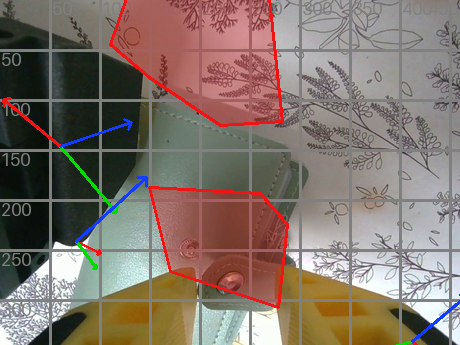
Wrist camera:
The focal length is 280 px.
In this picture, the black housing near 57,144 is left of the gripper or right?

left

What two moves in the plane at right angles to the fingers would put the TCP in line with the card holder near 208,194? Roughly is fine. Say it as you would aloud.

ten millimetres left and eighteen millimetres up

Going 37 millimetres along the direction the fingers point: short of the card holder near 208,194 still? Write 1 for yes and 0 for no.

0

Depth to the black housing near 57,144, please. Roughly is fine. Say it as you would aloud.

sixty-six millimetres

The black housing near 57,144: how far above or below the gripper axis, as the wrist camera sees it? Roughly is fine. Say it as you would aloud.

fifty millimetres up

